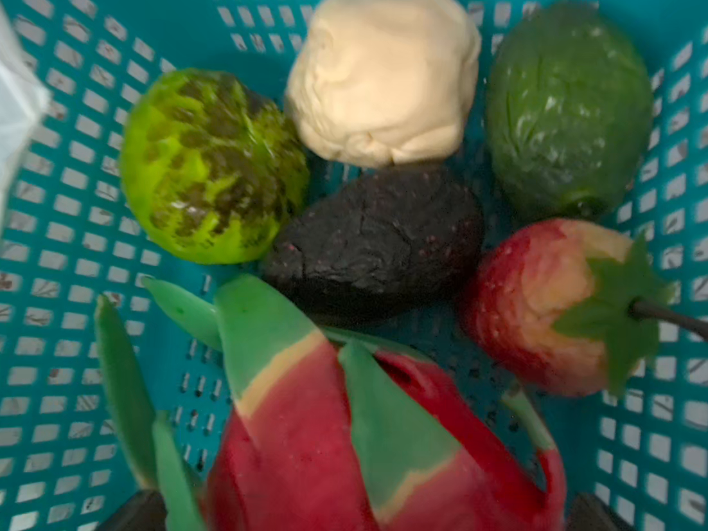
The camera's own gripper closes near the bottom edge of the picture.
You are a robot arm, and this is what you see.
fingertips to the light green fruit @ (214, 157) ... 53mm left / 51mm up / 96mm forward
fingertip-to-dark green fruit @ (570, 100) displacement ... 67mm right / 71mm up / 84mm forward
